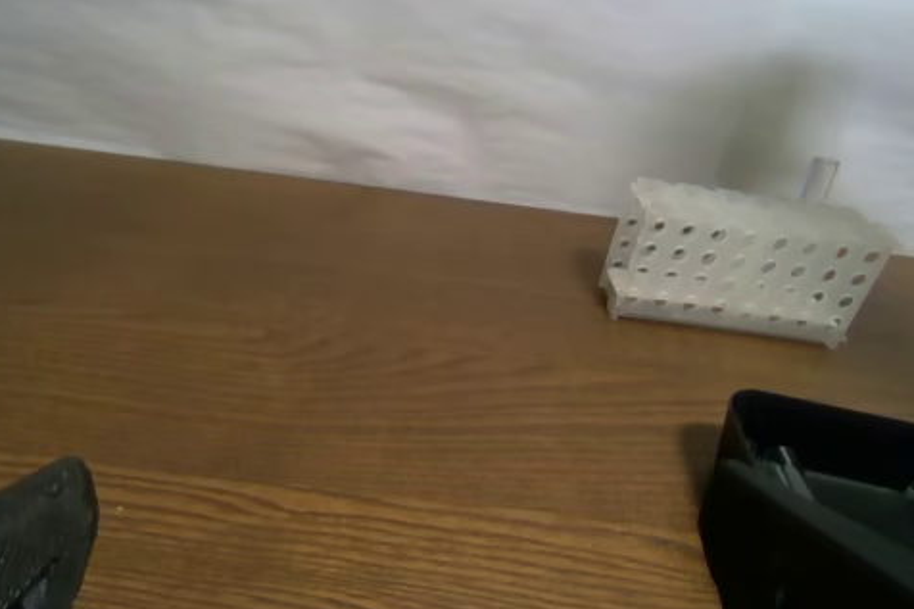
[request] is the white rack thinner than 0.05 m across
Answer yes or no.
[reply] no
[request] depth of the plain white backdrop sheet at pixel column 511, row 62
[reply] roughly 0.580 m
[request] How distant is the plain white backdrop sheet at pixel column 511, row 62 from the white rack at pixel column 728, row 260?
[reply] roughly 0.263 m
